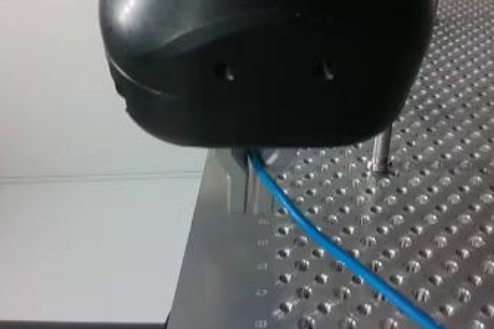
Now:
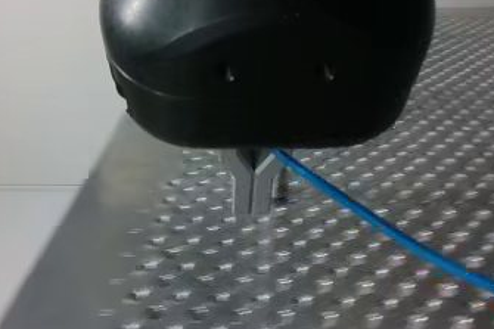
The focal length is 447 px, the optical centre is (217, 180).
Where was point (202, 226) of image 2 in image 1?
[318, 197]
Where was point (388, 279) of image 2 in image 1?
[493, 234]
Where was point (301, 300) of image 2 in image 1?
[420, 252]
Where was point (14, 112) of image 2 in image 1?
[74, 107]
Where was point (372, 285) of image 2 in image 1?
[479, 239]
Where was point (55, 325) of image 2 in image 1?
[220, 275]
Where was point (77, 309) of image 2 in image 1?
[234, 263]
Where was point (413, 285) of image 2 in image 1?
out of view
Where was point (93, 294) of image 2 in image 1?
[243, 252]
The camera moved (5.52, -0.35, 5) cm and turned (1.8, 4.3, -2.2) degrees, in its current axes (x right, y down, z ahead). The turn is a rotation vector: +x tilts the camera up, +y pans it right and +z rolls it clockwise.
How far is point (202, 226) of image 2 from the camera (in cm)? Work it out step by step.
Match in image 1: (318, 197)
Lens distortion: small
Without the rotation = (318, 197) rotated by (-1.8, -4.3, 2.2) degrees = (282, 214)
Parallax in x = 282 − 202 = 80 px
Pixels from centre = 282 − 217 = 65 px
Depth = (focal length × move right − pixels from centre × move ahead) ÷ parallax = (447 × 5.52 − 65 × 5) ÷ 80 = (2467.44 − 325) ÷ 80 = 2142.44 ÷ 80 = 26.8 cm
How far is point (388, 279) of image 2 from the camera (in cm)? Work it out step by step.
Match in image 1: (493, 234)
Lens distortion: small
Without the rotation = (493, 234) rotated by (-1.8, -4.3, 2.2) degrees = (447, 255)
Parallax in x = 447 − 388 = 59 px
Pixels from centre = 447 − 217 = 230 px
Depth = (focal length × move right − pixels from centre × move ahead) ÷ parallax = (447 × 5.52 − 230 × 5) ÷ 59 = (2467.44 − 1150) ÷ 59 = 1317.44 ÷ 59 = 22.3 cm
